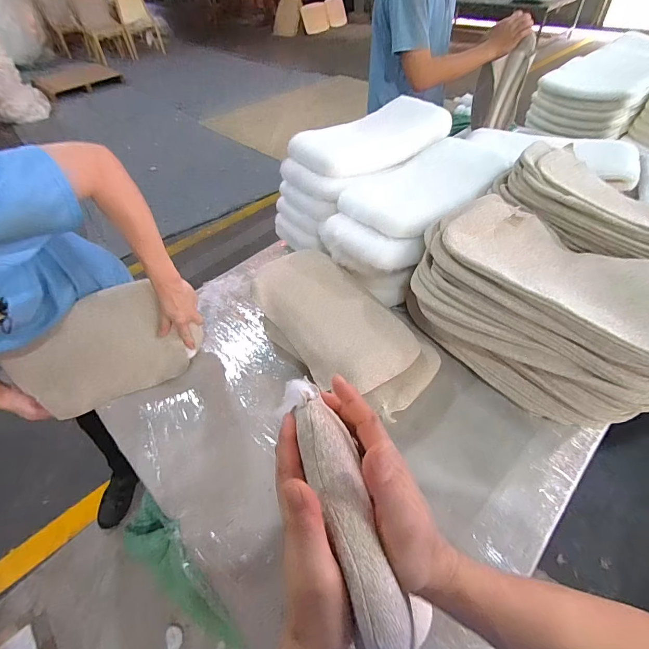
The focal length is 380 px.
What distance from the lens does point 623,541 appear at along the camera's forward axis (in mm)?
1284

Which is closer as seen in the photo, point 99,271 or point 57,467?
point 99,271

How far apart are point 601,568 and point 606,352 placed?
1.095 m

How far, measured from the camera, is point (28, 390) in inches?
35.07

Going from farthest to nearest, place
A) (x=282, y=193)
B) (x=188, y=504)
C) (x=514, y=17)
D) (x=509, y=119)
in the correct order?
(x=509, y=119) → (x=514, y=17) → (x=282, y=193) → (x=188, y=504)

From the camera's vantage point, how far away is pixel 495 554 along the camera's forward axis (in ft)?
2.057

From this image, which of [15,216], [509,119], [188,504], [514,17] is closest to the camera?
[15,216]

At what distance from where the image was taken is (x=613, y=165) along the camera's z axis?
1046 millimetres

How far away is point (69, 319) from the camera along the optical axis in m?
0.833

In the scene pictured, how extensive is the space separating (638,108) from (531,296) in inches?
86.79

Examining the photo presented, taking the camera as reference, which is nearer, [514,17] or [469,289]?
[469,289]

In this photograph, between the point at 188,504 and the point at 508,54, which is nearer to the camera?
the point at 188,504

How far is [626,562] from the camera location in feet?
4.121

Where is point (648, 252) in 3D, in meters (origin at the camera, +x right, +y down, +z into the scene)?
(0.636, -0.140, 0.736)

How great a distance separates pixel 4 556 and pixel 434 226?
190.3cm

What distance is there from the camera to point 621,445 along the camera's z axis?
146.3 centimetres

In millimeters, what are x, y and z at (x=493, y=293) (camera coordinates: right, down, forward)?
(307, -57, 680)

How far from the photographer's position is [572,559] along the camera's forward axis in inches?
49.90

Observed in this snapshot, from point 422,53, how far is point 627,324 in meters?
1.068

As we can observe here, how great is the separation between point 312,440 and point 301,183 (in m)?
0.849

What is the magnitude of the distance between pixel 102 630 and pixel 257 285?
1.260 m

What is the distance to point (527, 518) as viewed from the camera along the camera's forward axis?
65.7 cm

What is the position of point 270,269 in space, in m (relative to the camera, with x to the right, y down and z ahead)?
(-0.137, -0.140, 0.957)
